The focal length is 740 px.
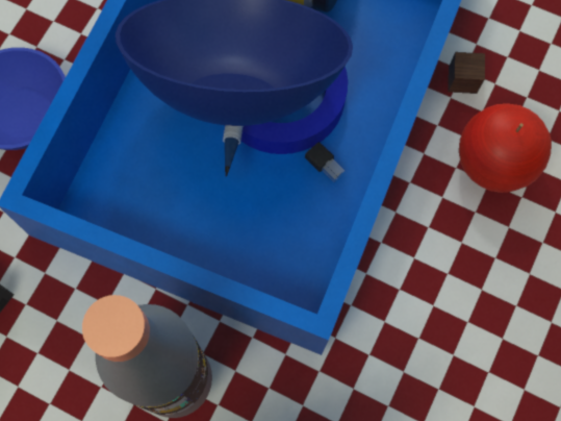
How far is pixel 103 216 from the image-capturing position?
23.90 inches

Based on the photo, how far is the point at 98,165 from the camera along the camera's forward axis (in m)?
0.62

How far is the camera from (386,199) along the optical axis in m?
0.62

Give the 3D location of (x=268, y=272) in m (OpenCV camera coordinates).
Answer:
(-0.010, 0.050, 0.593)

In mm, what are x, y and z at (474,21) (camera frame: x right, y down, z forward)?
(172, -168, 674)

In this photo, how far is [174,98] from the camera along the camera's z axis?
19.49 inches

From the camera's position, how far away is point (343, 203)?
2.012 feet

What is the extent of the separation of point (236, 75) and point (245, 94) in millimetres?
126

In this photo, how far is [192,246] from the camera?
23.60 inches

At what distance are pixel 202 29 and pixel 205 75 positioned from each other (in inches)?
1.64

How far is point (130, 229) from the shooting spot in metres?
0.60

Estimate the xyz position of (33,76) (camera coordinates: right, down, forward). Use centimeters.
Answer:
(-21.5, -11.7, 64.1)

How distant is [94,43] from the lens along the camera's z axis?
578mm

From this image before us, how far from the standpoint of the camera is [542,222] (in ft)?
2.01
